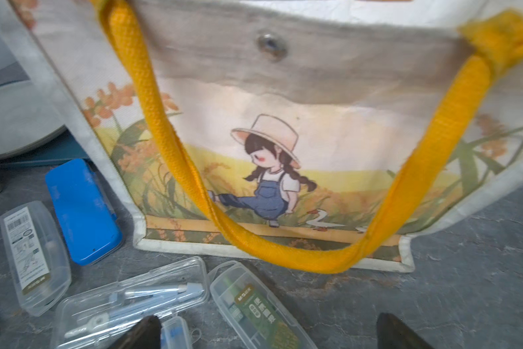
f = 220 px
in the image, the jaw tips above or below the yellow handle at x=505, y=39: below
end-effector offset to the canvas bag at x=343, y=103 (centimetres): right 4.1; up 7.7; forward 7.4
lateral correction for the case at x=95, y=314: left
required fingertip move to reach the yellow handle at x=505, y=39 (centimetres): right 7.5; up 9.8; forward 2.3
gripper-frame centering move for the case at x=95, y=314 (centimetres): left 16.8; down 10.1
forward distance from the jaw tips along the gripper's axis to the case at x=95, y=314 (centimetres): 8.1
